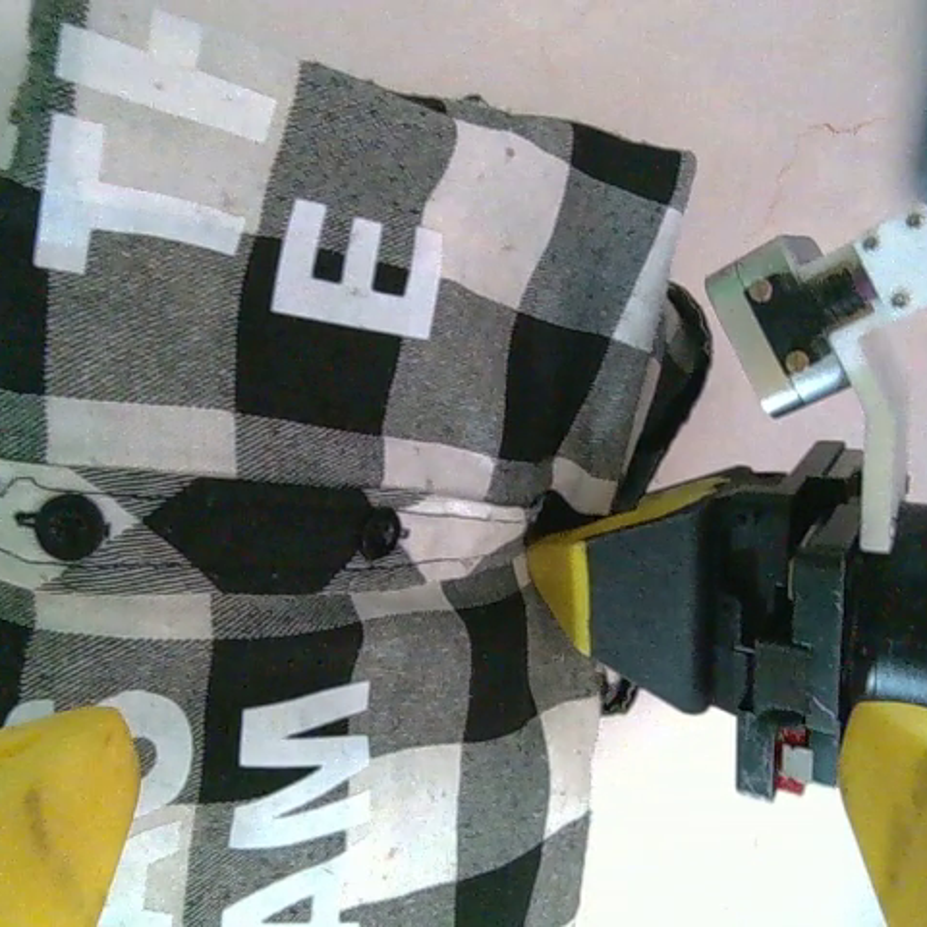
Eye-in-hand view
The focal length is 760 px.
1. Compute the x-y correction (tool frame, no approach) needed to point the gripper at the cloth at pixel <329, 337>.
left by 34 mm, up by 25 mm
2. From where this photo was taken, how far away is the cloth at pixel <329, 337>?
164 mm
